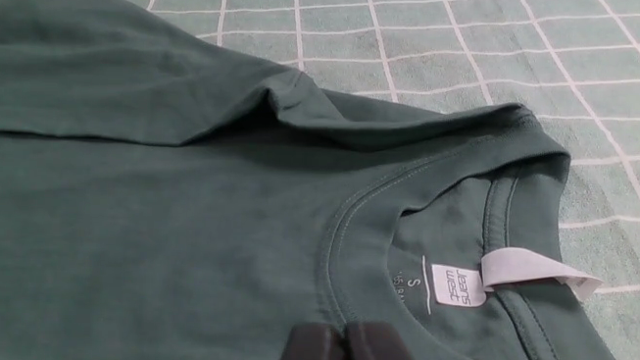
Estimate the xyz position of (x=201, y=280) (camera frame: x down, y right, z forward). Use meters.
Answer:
(0.041, -0.049, 0.369)

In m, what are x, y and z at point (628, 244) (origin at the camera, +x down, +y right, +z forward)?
(0.027, 0.130, 0.378)

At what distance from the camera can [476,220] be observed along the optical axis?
392mm

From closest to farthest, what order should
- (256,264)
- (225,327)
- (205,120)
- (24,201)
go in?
(225,327) → (256,264) → (24,201) → (205,120)

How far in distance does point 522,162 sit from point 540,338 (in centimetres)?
11.5

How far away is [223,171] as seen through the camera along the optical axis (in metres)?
0.433

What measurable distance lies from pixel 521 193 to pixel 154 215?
0.551ft

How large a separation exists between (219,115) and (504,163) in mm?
148

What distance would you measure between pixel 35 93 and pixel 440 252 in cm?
24.9

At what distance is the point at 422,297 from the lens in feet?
1.165

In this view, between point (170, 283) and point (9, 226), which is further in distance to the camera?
point (9, 226)

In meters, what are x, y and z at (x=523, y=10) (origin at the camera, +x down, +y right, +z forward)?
(-0.110, 0.131, 0.573)

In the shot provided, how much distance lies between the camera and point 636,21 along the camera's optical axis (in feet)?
1.800

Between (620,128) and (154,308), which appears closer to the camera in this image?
(154,308)

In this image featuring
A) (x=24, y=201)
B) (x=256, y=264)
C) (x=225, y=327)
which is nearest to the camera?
(x=225, y=327)

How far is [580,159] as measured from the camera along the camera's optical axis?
430 mm

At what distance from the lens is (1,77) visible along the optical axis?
1.645 ft

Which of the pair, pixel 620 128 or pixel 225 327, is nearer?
pixel 225 327

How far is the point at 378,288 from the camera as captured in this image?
0.359m

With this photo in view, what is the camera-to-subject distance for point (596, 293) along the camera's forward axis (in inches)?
14.03

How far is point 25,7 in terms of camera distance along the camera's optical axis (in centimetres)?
53.9

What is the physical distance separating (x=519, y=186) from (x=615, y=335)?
0.093 meters

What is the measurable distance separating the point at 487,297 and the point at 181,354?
0.121m
